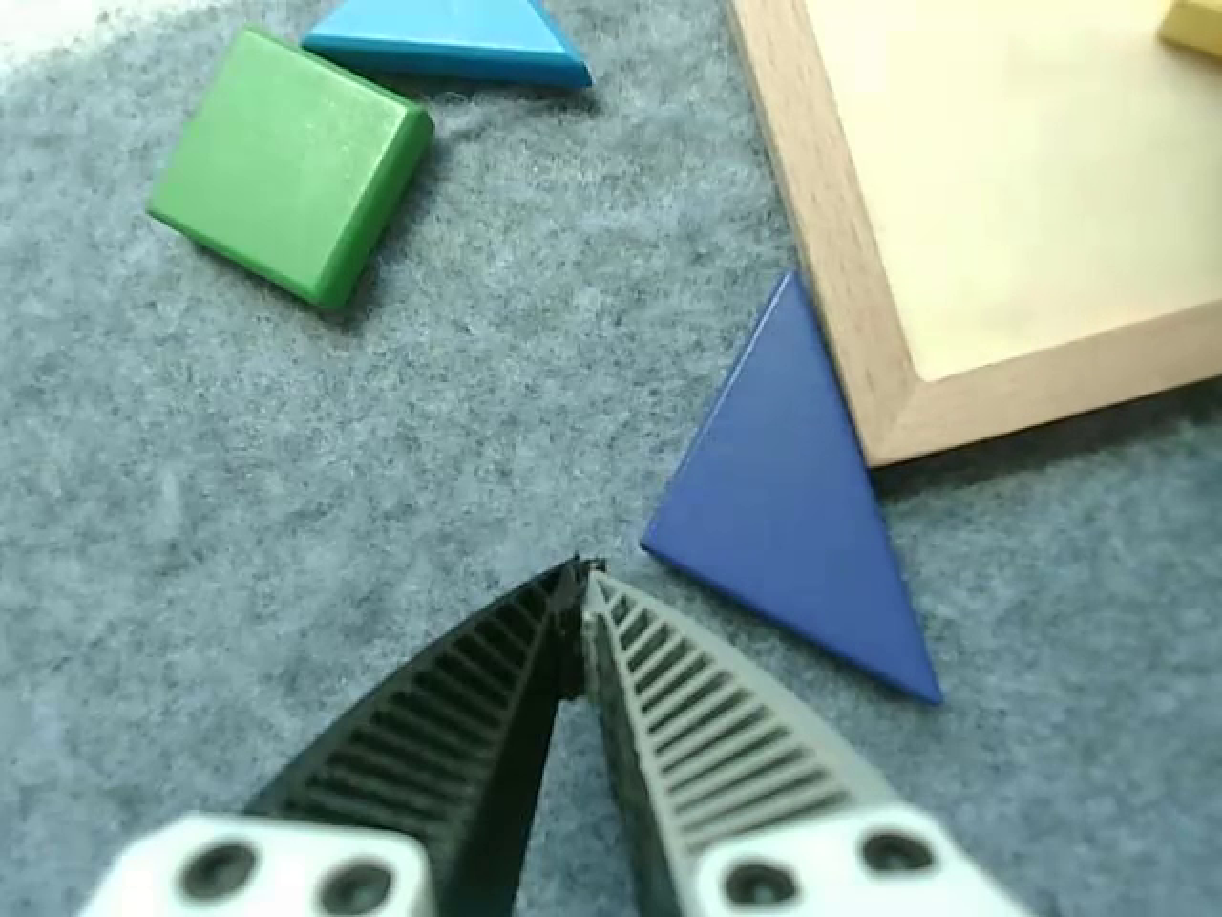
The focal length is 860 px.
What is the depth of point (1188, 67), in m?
0.125
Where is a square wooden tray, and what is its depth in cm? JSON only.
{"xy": [835, 213], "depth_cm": 13.1}
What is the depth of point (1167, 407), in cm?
12.4
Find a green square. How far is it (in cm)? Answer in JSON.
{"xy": [289, 161], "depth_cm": 13.6}
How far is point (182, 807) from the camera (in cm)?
14.2
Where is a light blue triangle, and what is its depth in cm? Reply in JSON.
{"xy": [449, 39], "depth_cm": 13.5}
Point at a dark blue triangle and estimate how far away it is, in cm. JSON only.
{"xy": [793, 505], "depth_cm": 12.3}
